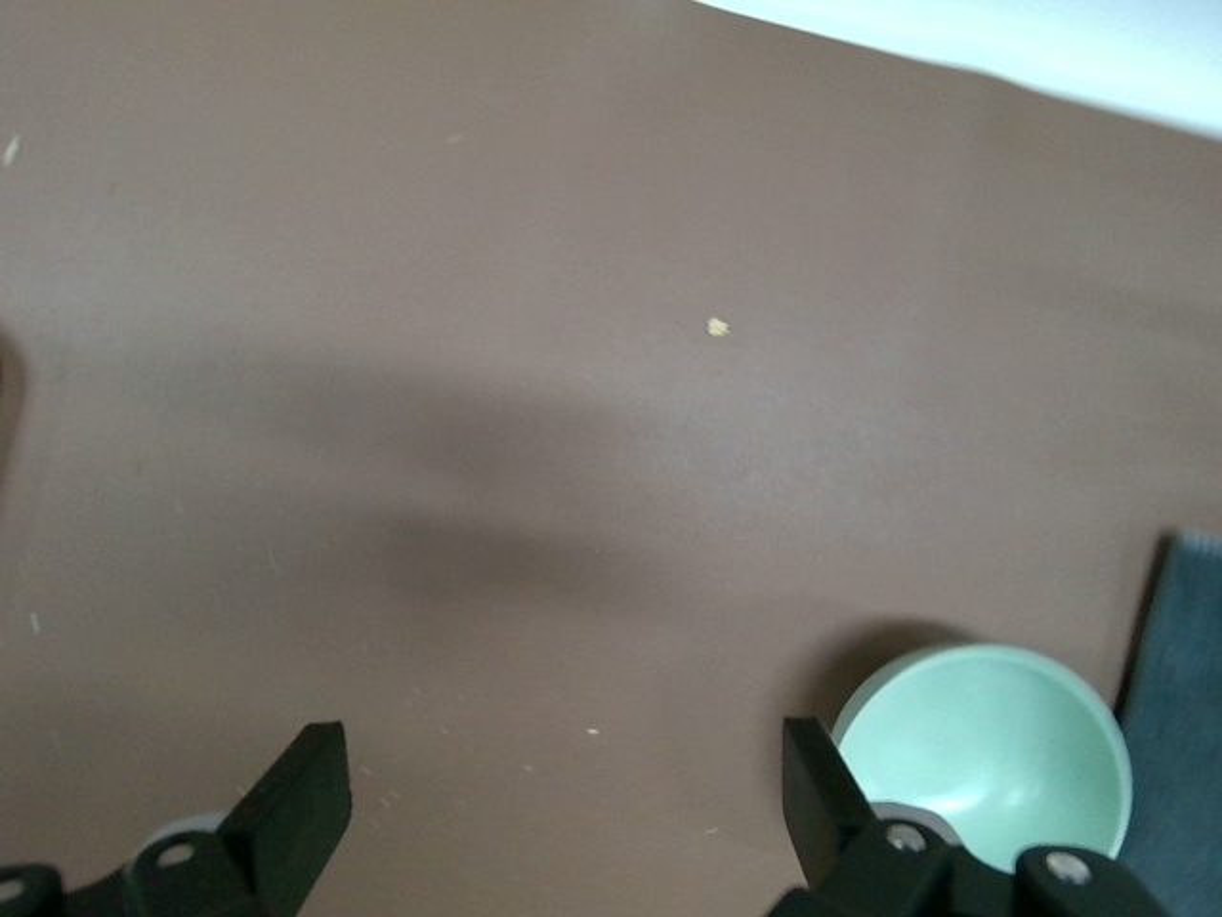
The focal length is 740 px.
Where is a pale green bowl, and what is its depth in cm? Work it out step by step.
Pixel: (984, 755)
Opposite edges: (866, 681), (1128, 818)
Size in the image = √((1128 − 866)² + (818 − 681)²) = 296 px
Real size ≈ 13.0 cm
Distance from the camera = focal length × real size / size in the image = 740 × 13.0 / 296 = 32.5 cm
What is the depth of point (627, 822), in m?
0.38
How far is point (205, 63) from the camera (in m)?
0.36
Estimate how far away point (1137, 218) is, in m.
0.36
